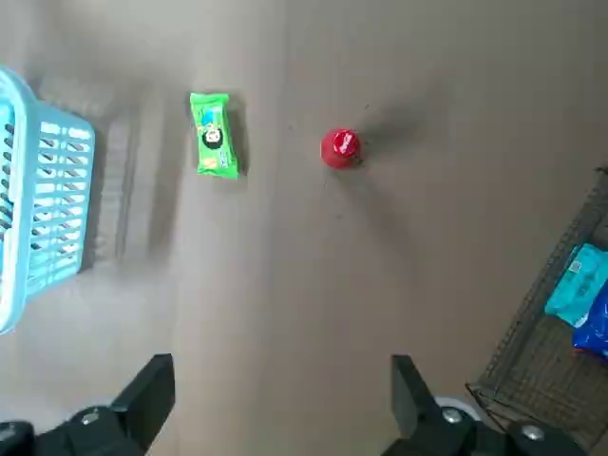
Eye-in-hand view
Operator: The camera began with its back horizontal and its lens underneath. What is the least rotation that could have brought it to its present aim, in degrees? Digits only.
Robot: 7
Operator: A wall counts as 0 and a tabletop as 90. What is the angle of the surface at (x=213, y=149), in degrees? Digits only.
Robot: 85
